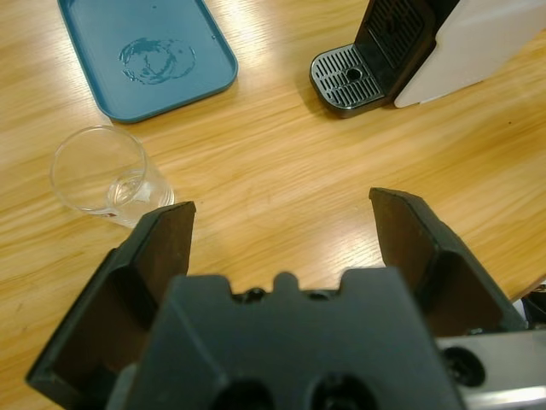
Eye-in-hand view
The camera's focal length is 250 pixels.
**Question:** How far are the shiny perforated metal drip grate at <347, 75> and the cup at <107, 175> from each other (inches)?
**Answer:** 11.9

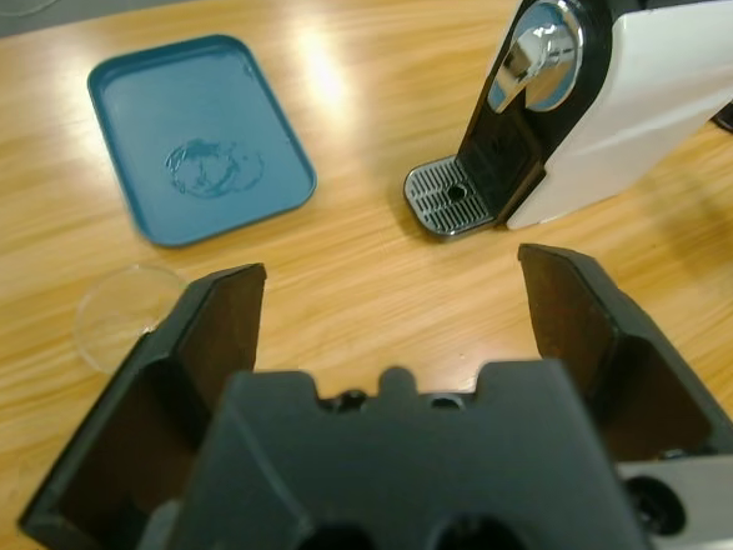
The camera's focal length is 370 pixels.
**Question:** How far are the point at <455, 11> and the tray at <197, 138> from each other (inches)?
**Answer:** 15.4

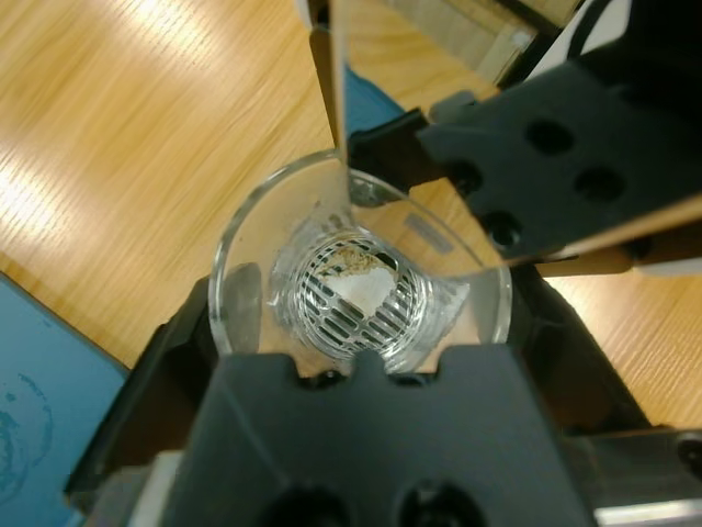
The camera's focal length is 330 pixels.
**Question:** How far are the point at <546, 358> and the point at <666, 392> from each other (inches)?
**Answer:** 6.8

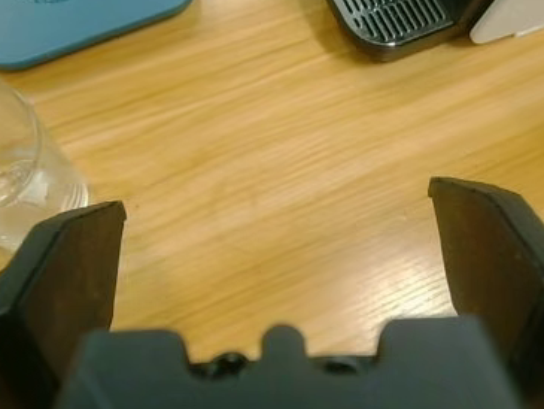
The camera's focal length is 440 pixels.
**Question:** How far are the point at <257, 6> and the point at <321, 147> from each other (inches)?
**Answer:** 4.7

